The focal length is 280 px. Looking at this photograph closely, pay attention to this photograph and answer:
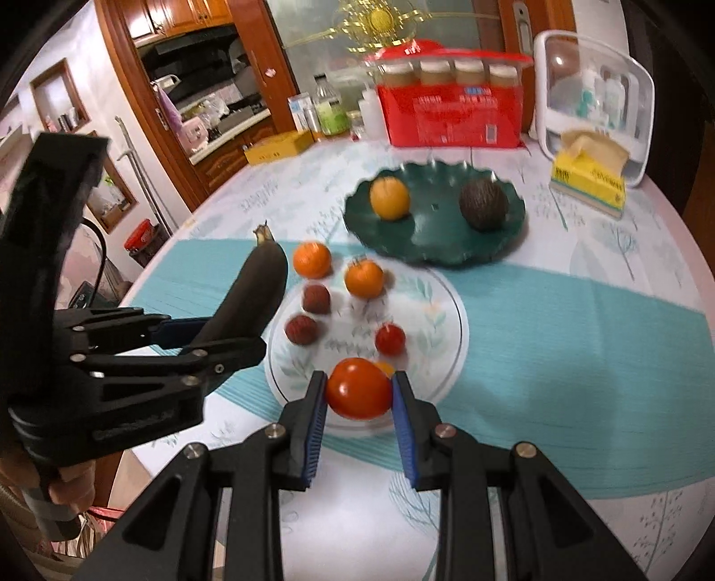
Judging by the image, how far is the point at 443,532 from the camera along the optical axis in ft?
0.142

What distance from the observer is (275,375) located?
9.76 inches

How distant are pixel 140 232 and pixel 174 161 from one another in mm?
400

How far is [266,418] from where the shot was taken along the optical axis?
8.75 inches

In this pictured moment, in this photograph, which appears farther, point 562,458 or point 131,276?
point 131,276

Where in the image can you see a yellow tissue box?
(590, 177)

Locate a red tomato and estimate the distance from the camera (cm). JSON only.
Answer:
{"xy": [358, 388], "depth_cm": 10.4}

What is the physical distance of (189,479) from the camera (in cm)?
5.1

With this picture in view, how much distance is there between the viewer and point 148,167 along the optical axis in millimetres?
1013

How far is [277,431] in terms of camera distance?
0.075 m

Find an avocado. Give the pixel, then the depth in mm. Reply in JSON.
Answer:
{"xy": [484, 204], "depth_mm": 259}

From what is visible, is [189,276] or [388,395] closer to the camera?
[388,395]

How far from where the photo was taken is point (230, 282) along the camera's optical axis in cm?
35.1

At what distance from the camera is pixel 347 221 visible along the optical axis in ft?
1.069

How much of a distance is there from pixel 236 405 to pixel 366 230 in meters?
0.247

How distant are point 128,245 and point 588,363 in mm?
1677

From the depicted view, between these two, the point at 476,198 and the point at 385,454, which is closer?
the point at 385,454

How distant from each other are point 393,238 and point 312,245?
0.096 m

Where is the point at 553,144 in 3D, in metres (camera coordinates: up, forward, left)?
(0.317, 0.357, -0.378)

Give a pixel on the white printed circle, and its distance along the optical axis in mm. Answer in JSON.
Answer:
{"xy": [447, 313], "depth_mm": 246}

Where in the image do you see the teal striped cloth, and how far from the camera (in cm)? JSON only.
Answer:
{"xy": [581, 322], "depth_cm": 20.1}

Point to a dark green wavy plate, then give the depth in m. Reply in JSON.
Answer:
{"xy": [438, 237], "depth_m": 0.303}

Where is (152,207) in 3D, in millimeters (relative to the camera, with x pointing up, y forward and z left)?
(566, 1139, 1166)
